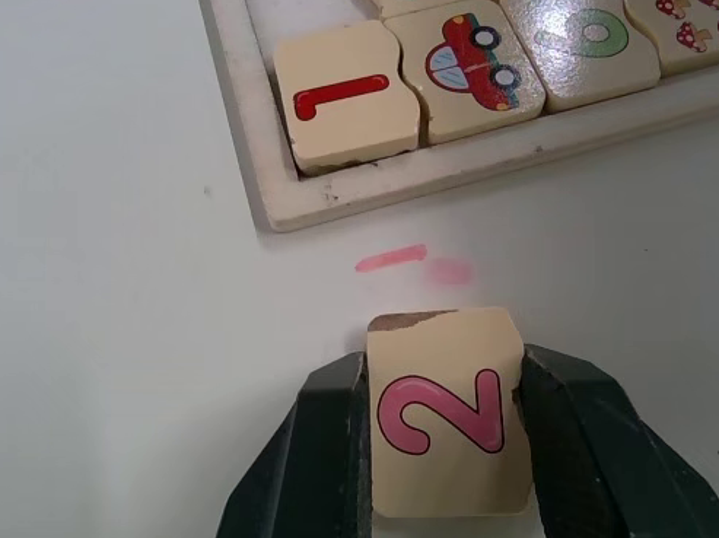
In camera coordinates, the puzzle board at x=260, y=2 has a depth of 14 cm.
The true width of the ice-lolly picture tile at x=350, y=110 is 3 cm.
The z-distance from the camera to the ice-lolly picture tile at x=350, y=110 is 12 cm.
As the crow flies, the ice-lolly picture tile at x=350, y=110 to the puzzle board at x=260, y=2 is 5 cm.
